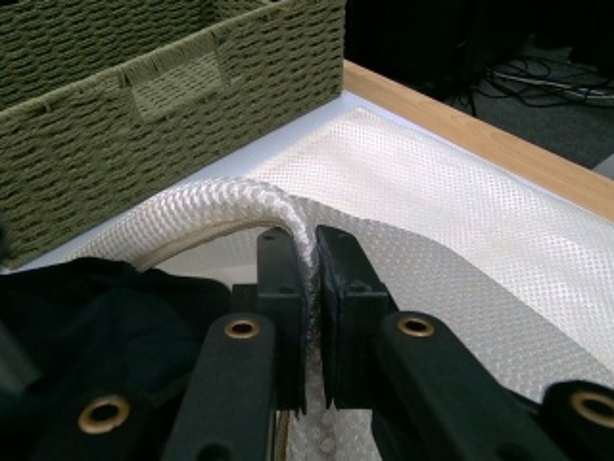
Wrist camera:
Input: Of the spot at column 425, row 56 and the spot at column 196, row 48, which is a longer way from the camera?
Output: the spot at column 425, row 56
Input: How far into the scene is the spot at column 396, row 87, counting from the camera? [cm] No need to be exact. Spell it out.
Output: fifty-one centimetres
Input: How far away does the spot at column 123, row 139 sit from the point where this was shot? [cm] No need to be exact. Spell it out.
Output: thirty-three centimetres
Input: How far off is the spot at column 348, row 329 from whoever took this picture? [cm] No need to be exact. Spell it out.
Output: eight centimetres
